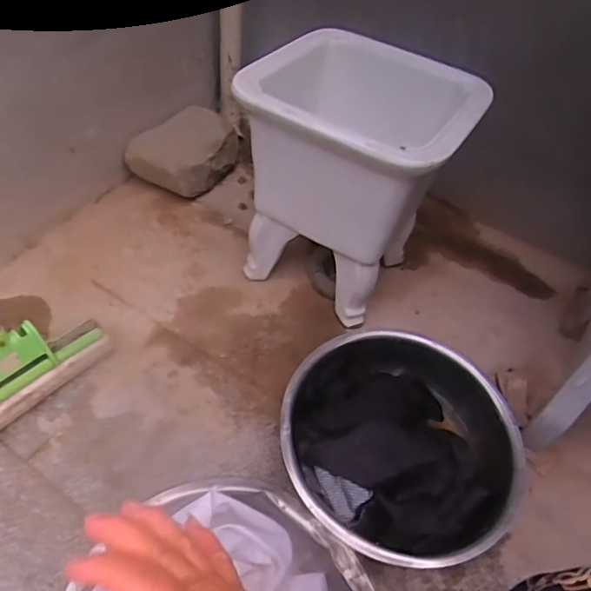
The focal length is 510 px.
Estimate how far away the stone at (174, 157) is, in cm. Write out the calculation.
Edges: (138, 177), (230, 124)
Physical size ≈ 23.8 cm
Size in pixels = √((230 − 138)² + (177 − 124)²) = 106 px
Depth = focal length × physical size / size in pixels = 510 × 23.8 / 106 = 114.5 cm
